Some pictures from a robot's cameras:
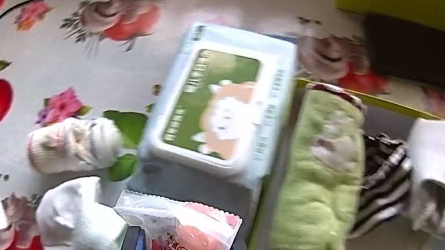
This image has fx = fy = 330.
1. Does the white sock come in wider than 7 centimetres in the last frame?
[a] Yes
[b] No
[b]
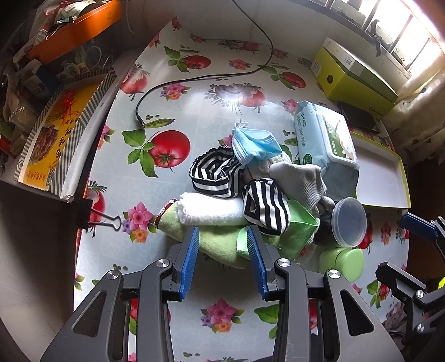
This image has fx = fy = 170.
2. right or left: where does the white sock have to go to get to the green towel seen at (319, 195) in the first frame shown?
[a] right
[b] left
[a]
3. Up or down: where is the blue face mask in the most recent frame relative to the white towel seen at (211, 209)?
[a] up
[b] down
[a]
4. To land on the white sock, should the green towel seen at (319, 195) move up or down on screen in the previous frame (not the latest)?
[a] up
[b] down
[a]
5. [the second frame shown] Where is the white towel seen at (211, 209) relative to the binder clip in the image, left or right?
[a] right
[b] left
[a]
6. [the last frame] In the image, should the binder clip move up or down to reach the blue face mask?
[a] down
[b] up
[b]
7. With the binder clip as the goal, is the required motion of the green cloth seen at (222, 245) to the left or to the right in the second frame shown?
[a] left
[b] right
[a]
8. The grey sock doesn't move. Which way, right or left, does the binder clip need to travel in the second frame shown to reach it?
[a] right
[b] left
[a]
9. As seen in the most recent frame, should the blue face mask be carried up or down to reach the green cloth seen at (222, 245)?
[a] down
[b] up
[a]
